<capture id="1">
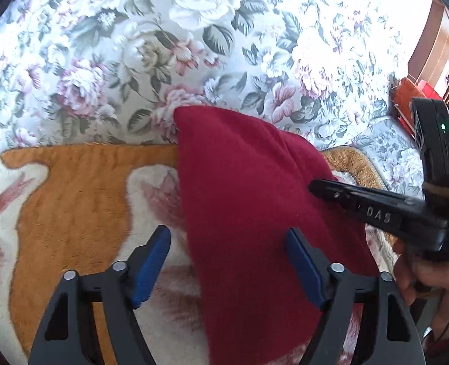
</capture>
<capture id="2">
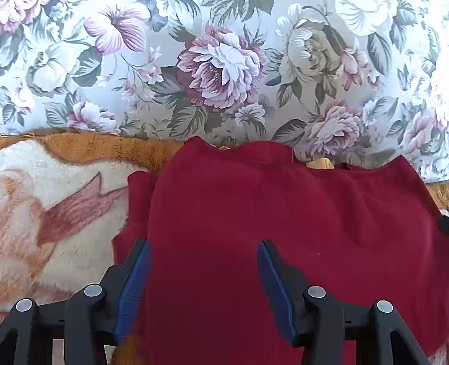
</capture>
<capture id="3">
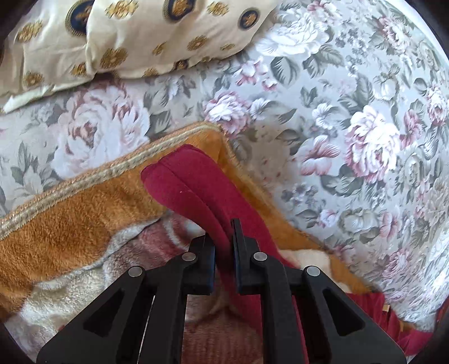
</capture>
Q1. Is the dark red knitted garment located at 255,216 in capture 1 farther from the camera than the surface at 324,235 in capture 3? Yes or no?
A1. No.

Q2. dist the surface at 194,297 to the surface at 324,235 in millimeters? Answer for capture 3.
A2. 233

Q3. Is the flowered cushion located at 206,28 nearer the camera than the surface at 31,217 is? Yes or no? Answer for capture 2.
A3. No.

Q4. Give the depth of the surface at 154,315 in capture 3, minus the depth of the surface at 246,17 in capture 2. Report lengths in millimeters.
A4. -152

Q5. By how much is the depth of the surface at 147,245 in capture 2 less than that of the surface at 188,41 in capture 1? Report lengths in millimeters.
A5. 85

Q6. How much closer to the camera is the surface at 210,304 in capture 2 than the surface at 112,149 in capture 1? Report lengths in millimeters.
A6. 94

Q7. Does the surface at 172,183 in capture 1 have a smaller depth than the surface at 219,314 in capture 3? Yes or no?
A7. No.

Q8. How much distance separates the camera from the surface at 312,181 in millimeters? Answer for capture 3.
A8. 233

